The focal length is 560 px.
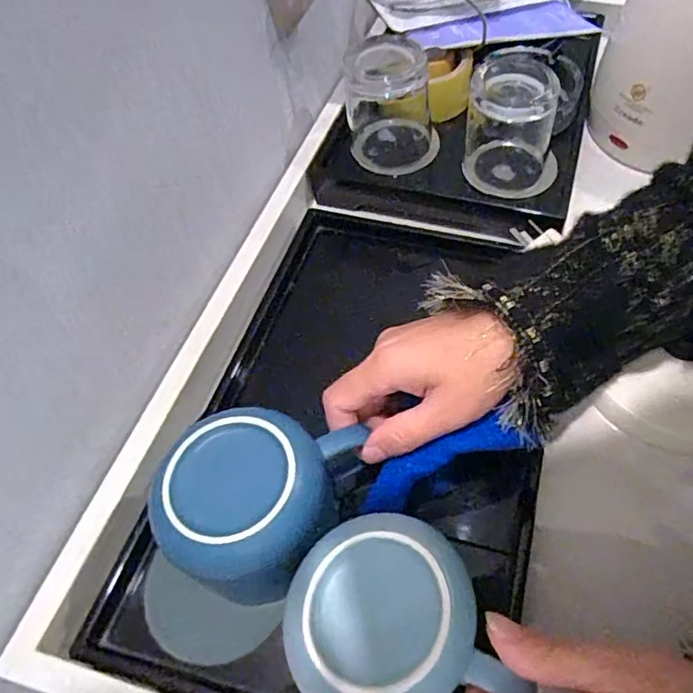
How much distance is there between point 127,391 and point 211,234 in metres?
0.117

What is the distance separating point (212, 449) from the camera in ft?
0.931

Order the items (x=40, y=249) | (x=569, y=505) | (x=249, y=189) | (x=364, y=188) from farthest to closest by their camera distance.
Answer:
(x=364, y=188)
(x=249, y=189)
(x=569, y=505)
(x=40, y=249)

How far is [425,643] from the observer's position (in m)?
0.231

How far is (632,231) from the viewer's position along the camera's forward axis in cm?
30.0

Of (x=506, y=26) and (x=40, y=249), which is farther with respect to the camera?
(x=506, y=26)

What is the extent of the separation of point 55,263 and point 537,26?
0.486m

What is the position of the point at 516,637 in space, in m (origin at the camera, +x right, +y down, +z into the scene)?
(0.072, 0.121, 0.237)

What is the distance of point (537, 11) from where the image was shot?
53.4 centimetres

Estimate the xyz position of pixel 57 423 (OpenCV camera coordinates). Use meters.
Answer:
(-0.149, 0.039, 0.326)

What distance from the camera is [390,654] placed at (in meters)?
0.230

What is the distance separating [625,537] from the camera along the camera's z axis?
32.9cm

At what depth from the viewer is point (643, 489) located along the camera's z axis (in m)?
0.341

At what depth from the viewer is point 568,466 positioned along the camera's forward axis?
351 mm

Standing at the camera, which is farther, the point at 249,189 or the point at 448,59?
the point at 448,59

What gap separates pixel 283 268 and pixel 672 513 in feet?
1.041

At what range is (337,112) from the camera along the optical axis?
508 millimetres

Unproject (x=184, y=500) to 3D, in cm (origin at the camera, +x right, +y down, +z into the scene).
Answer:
(-7.0, 6.8, 27.4)

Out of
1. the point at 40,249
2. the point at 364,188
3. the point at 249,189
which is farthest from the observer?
the point at 364,188

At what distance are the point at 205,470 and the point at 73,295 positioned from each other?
0.115m

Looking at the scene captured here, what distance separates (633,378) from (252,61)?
1.165 ft

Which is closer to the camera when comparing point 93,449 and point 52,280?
point 52,280

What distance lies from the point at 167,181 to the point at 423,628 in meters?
0.282
